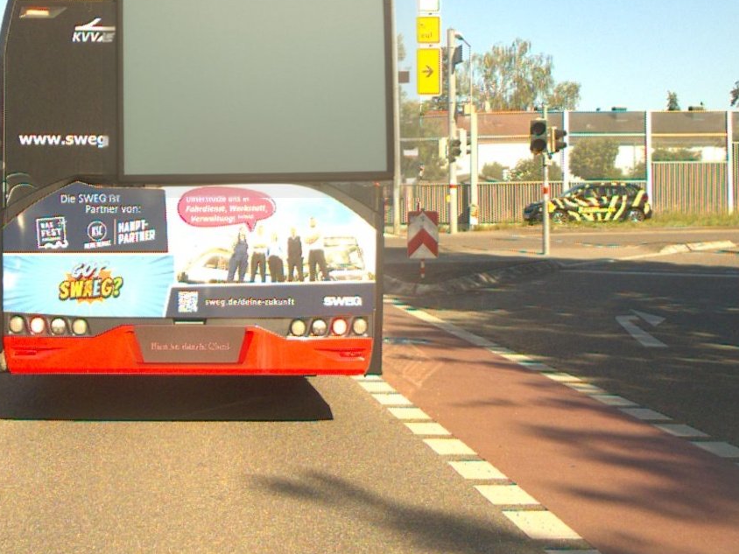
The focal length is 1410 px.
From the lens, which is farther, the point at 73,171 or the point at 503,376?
the point at 503,376

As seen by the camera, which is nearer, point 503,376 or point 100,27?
point 100,27

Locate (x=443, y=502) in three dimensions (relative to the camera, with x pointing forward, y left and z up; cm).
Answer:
(737, -37, -109)

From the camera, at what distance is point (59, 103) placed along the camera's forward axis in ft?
29.0

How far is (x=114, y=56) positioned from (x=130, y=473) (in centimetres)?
261

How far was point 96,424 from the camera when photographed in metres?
9.38

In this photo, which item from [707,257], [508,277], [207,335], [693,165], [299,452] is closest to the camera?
[299,452]

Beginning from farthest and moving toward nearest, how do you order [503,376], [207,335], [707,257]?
1. [707,257]
2. [503,376]
3. [207,335]

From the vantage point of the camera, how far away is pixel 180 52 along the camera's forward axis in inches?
350

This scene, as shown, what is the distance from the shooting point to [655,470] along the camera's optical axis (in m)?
8.41

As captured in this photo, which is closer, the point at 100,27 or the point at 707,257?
the point at 100,27

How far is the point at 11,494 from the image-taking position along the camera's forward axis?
724 centimetres

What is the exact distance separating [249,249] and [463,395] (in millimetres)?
2963

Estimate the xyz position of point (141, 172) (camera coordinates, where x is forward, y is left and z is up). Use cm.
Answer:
(889, 145, 63)

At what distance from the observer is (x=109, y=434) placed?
908 centimetres

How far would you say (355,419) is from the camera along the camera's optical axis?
32.6ft

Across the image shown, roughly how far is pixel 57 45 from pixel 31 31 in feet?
0.62

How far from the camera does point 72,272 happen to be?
890cm

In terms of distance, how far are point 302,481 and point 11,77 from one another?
3110mm

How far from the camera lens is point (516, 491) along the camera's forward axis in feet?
25.0

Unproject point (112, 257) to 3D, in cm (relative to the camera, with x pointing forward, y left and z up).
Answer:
(889, 163, 11)

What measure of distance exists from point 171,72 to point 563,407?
12.8ft

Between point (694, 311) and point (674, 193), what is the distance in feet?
161
